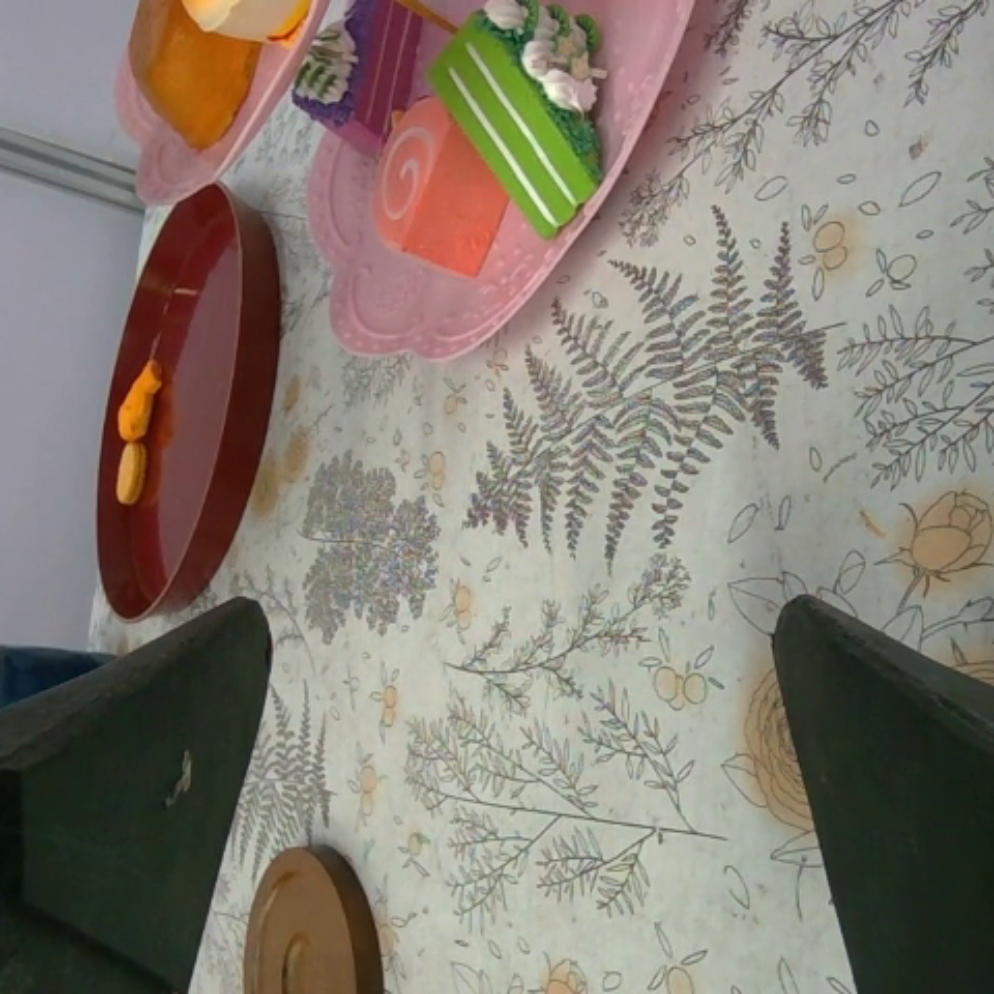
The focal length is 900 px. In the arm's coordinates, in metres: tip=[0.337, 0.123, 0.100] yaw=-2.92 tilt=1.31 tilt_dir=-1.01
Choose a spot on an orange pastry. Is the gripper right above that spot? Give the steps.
Orange pastry: pixel (191, 63)
Spot straight below the gripper: (851, 653)
Gap right in the picture ≈ -0.137 m
Gap up in the picture ≈ 0.194 m
Picture right, in the arm's axes = (cos(yaw), sin(yaw)) = (cos(-2.92), sin(-2.92)) = (-0.976, -0.220)
Picture up, in the arm's axes = (-sin(yaw), cos(yaw)) = (0.220, -0.976)
Move = gap right × picture right + gap up × picture up = -0.137 × (-0.976, -0.220) + 0.194 × (0.220, -0.976) = (0.176, -0.159) m
Target = tip + move = (0.337, 0.123) + (0.176, -0.159) = (0.513, -0.036) m
Distance to move = √(0.176² + (-0.159)²) = 0.237 m
Lined up (within 0.02 m)? 0.237 ≥ 0.02, so no
